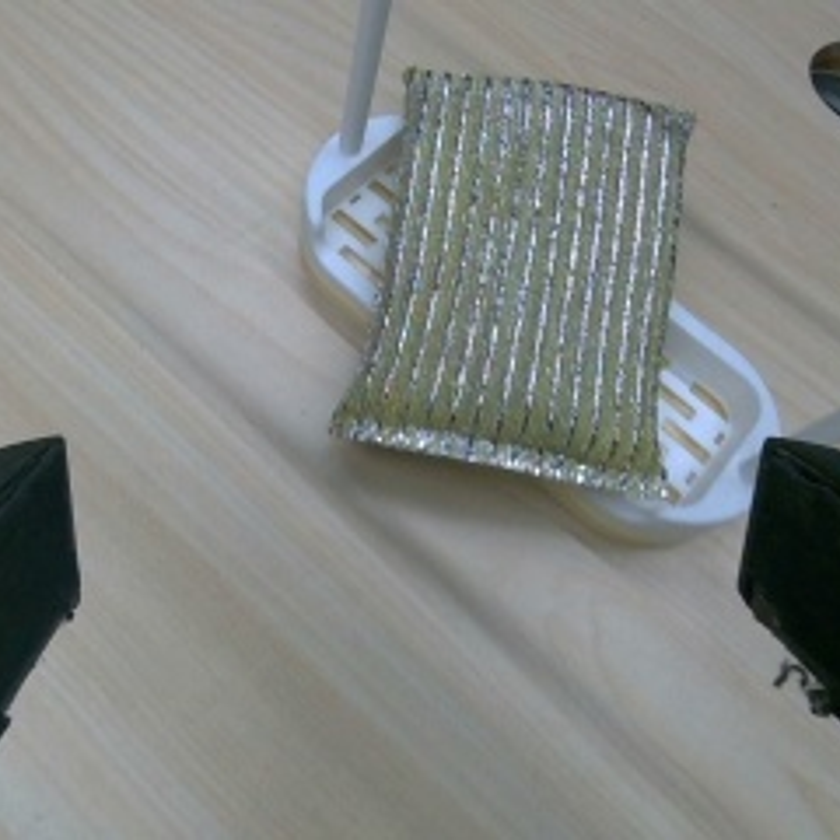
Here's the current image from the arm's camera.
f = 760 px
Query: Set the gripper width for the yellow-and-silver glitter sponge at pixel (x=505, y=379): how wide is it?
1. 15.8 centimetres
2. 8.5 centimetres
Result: 2. 8.5 centimetres
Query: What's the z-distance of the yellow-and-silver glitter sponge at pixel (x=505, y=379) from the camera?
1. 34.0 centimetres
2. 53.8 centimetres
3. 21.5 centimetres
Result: 3. 21.5 centimetres
